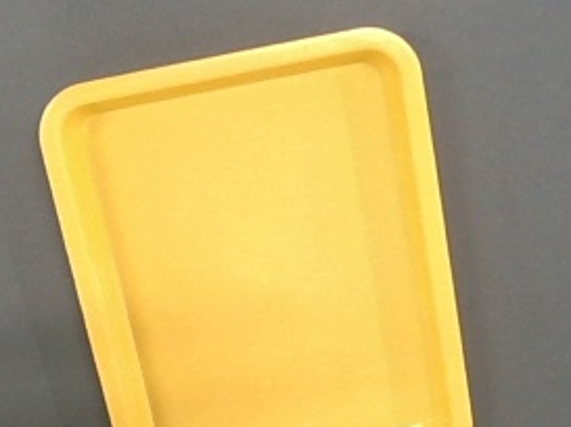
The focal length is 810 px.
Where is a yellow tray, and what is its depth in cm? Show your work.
Pixel: (247, 197)
Edges: (82, 308), (444, 241)
Size in the image = √((444 − 82)² + (308 − 241)²) = 368 px
Physical size ≈ 26.4 cm
Distance = focal length × physical size / size in the image = 810 × 26.4 / 368 = 58.1 cm
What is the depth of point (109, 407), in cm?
60.9
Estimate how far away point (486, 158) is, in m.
0.587
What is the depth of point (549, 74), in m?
0.574
